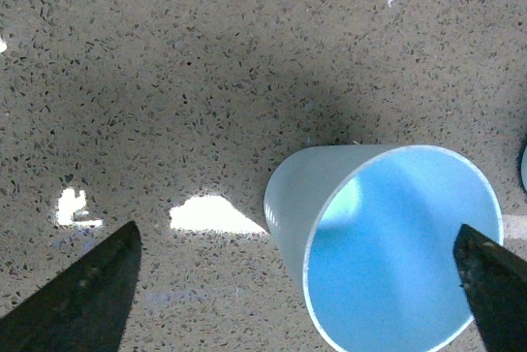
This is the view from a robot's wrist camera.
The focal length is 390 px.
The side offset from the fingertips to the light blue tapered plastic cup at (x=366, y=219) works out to 44 millimetres to the right.
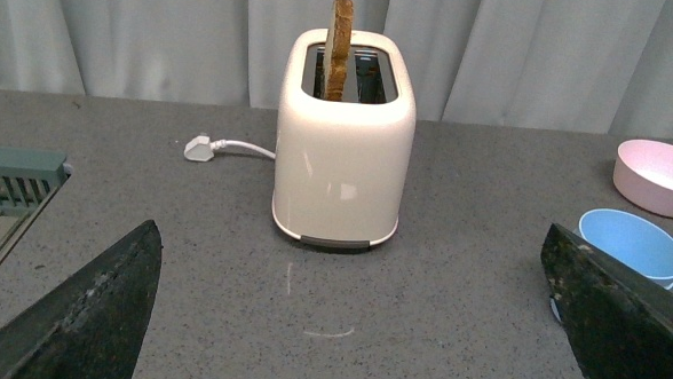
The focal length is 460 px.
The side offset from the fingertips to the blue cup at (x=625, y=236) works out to 286 millimetres to the right.
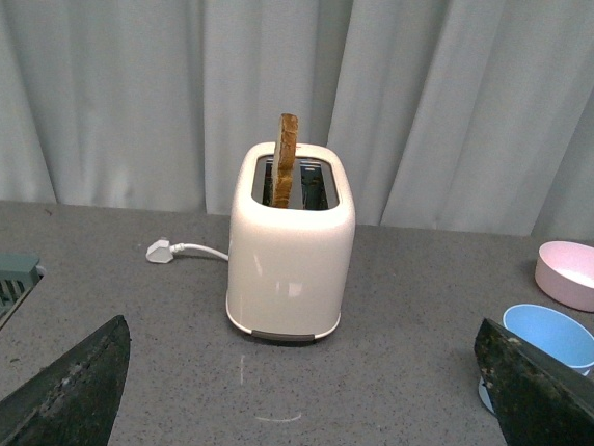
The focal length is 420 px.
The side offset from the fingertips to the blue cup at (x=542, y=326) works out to 277 millimetres to the right.
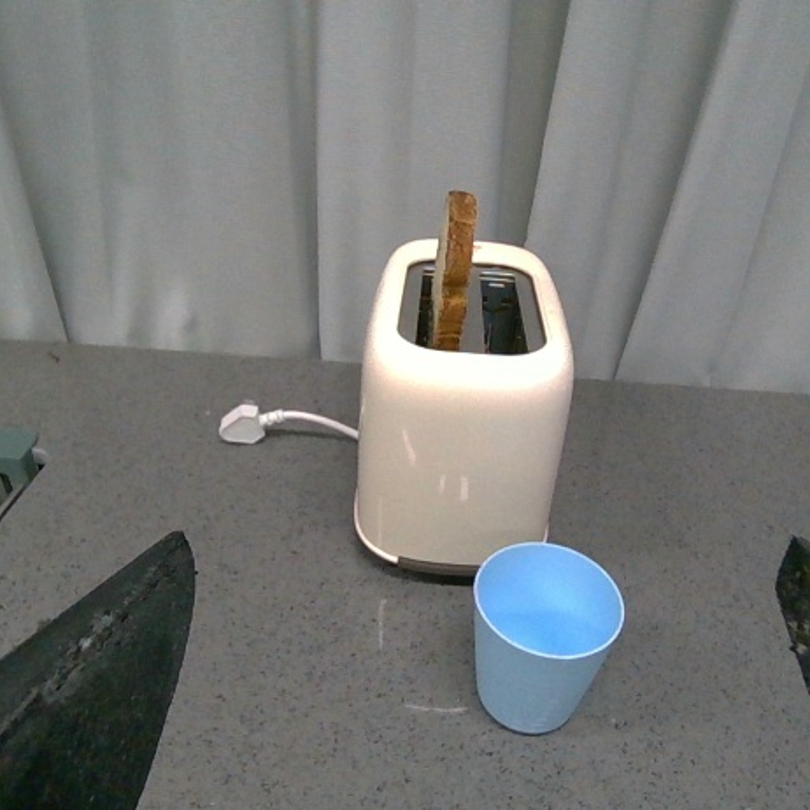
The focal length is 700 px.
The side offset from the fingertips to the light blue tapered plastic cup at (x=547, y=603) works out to 67 millimetres to the right.
